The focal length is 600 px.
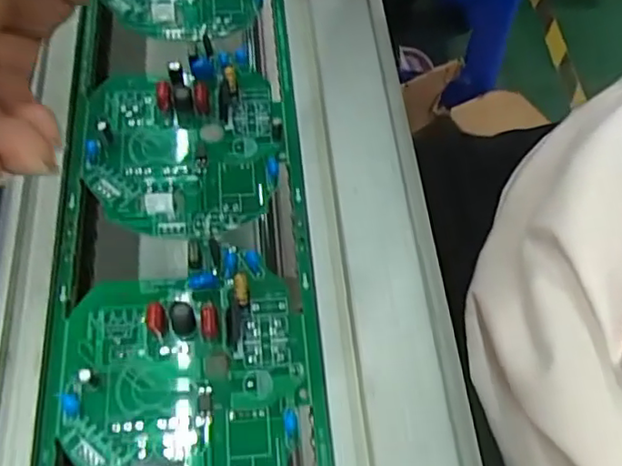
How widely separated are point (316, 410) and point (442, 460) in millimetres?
45

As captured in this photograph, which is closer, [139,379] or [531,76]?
[139,379]

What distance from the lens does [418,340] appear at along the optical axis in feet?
0.69

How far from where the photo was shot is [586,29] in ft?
4.61

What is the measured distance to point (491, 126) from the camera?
1.03 metres

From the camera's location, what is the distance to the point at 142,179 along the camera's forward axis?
0.807 ft

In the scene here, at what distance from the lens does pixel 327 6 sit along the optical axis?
11.21 inches

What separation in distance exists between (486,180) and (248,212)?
0.75 metres

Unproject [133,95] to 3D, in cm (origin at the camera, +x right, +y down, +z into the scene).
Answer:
(-7.9, -6.1, 26.5)

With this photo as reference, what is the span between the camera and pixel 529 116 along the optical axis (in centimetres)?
106.2

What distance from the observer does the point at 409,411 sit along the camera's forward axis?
0.20 m

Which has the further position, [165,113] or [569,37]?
[569,37]

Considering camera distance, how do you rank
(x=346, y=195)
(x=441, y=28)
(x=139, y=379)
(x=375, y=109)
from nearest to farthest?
(x=139, y=379) → (x=346, y=195) → (x=375, y=109) → (x=441, y=28)

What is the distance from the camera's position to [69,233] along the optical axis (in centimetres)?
23.4

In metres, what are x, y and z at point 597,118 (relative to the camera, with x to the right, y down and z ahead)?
(0.164, -0.065, 0.342)

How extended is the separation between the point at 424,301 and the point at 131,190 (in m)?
0.12

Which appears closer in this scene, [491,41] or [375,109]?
[375,109]

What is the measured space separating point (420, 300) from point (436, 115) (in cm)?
83.8

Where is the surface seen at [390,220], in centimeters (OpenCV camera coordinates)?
(3.1, -0.5, 23.3)

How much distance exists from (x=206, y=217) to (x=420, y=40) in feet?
3.68

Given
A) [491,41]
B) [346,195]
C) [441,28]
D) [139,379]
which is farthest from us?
[441,28]

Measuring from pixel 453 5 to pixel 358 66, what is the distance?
113.3cm

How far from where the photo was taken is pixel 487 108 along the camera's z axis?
1047 mm
